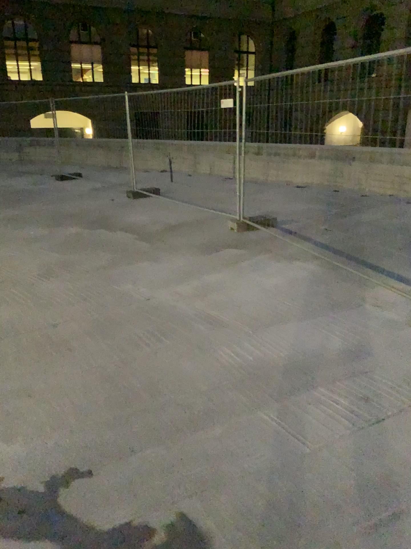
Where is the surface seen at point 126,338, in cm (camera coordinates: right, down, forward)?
(-57, 51, 329)

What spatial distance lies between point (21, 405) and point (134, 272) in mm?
2328

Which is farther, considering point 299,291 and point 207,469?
point 299,291

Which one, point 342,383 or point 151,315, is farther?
point 151,315

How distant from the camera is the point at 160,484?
1950 millimetres

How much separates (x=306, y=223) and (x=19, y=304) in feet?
9.74

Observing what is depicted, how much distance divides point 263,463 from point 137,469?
571 millimetres

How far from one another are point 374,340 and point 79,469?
2161 mm

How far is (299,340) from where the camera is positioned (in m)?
3.24

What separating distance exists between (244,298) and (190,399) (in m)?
1.59

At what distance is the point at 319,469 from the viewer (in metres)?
2.03

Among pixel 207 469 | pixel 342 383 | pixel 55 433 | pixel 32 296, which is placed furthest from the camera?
pixel 32 296

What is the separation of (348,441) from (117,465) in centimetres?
111

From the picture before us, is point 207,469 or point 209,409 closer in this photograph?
point 207,469

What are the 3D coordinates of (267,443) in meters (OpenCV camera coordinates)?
(0.30, 0.84, 2.19)

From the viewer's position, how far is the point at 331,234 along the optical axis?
15.1 feet

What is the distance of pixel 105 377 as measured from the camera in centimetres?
279

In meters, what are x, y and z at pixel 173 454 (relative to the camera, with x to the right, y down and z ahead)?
(-0.15, 0.87, 2.13)

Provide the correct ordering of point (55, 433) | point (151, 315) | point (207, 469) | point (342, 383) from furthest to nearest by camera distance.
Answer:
point (151, 315)
point (342, 383)
point (55, 433)
point (207, 469)

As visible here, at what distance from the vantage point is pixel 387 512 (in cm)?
181

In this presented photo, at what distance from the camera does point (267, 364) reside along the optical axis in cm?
293

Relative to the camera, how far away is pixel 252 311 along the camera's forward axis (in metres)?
3.75

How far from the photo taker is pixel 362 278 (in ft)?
14.6
